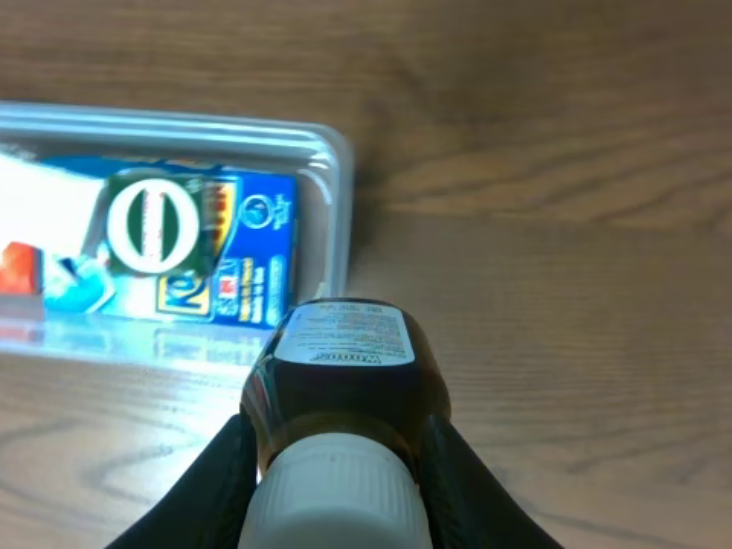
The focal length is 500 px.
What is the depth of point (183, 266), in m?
0.305
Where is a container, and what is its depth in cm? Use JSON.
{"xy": [0, 322], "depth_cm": 35.4}
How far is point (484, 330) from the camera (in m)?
0.346
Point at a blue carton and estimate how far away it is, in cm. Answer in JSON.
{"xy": [241, 296], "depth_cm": 32.7}
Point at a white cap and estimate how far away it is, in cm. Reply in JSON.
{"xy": [336, 500], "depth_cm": 6.9}
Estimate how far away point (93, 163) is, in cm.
32.9
